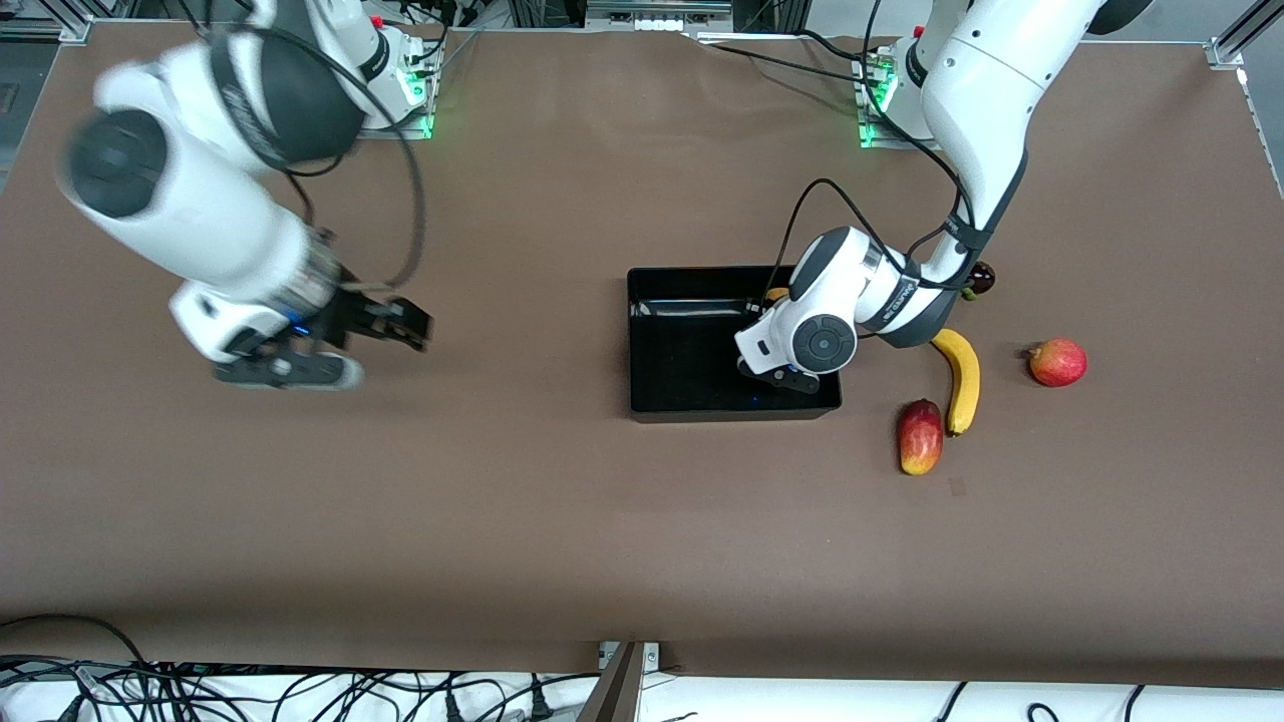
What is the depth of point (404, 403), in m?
1.088
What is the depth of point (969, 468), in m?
1.053
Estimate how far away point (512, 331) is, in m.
1.132
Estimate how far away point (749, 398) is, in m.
1.091
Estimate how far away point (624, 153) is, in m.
1.233
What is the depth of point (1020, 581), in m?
1.004
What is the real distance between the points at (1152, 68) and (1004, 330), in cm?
69.4
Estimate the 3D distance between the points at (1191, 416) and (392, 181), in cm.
145.1
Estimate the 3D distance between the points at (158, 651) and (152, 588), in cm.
9.3
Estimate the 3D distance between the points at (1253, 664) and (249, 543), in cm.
152.1
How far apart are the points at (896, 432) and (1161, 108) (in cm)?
88.7
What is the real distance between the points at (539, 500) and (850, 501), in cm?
49.3
